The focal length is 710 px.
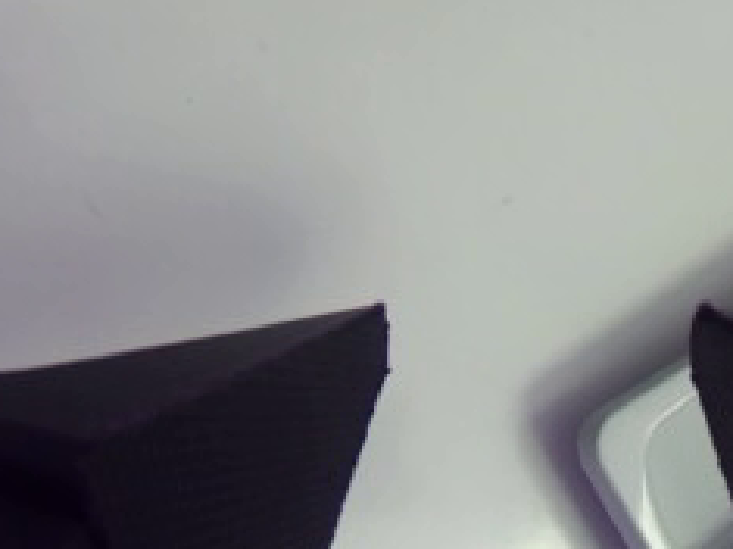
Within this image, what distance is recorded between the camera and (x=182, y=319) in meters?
0.212

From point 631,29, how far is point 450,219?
4.63 inches

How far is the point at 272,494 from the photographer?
0.086m

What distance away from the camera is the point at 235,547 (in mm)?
76

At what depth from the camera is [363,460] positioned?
212 millimetres

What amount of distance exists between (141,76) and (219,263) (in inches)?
2.68

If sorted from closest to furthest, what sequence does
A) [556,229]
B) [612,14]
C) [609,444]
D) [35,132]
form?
[609,444] < [35,132] < [556,229] < [612,14]

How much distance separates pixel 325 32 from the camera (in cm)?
23.9

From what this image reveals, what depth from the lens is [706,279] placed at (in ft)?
0.801

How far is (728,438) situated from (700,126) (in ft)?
0.664

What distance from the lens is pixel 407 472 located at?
0.214 m

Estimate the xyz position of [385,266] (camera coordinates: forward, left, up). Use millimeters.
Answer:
(226, -6, 2)

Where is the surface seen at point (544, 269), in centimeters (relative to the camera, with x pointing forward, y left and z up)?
(23.5, -6.0, 0.1)

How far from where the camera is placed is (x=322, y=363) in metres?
0.099

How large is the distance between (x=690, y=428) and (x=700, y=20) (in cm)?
17.8

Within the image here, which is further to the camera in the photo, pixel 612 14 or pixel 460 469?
pixel 612 14

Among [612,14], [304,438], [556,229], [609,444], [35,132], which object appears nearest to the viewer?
[304,438]

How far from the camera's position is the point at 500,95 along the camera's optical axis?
0.246 m

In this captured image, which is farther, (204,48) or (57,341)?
(204,48)

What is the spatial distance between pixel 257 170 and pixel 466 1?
0.104m

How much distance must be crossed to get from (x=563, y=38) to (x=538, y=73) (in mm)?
21

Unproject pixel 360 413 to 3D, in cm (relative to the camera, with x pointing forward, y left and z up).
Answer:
(11.8, 0.2, -2.3)

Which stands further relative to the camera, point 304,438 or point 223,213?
point 223,213
